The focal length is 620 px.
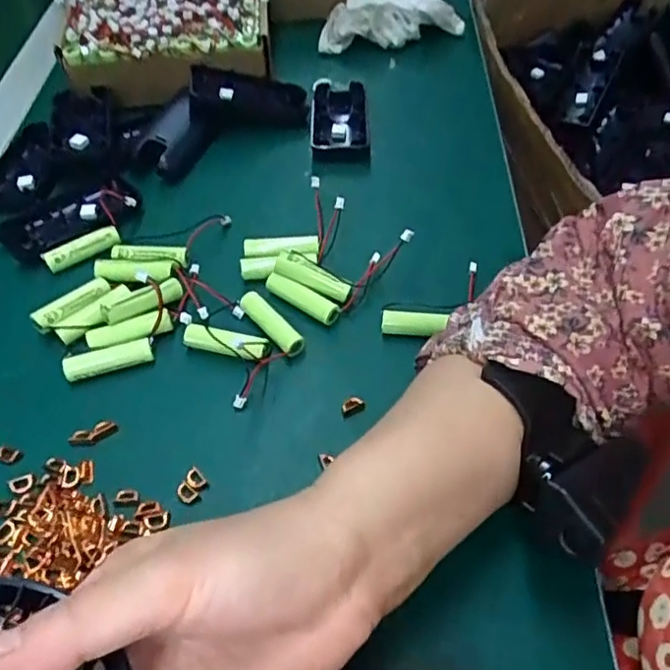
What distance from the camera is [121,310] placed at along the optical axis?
373 mm

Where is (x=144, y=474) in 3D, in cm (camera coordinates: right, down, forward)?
(-10.0, 7.3, 32.7)

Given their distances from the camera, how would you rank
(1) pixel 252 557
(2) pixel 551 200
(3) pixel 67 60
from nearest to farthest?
1. (1) pixel 252 557
2. (2) pixel 551 200
3. (3) pixel 67 60

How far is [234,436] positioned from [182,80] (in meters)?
0.328

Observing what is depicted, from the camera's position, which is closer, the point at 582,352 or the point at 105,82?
the point at 582,352

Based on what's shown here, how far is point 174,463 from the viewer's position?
0.329 metres

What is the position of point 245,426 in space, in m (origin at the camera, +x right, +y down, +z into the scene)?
(-0.051, 0.052, 0.348)

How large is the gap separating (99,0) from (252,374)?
41.6 centimetres

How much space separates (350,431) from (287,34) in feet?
1.554

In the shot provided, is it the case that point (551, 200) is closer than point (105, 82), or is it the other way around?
point (551, 200)

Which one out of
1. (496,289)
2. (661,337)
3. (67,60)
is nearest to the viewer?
(661,337)

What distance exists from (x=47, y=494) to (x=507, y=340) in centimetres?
24.3

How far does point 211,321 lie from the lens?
389mm

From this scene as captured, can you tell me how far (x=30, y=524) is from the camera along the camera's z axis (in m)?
0.308

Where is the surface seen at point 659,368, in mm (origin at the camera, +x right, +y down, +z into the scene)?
(151, 16, 287)

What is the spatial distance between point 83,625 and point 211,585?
3.6 centimetres

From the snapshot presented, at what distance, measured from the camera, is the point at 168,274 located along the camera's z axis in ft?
1.327

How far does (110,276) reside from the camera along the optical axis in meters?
0.407

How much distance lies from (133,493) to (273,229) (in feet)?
0.845

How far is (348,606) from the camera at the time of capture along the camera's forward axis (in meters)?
0.210

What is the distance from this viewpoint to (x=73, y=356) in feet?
1.187

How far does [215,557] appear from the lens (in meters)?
0.196

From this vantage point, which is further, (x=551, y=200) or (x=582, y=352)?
(x=551, y=200)
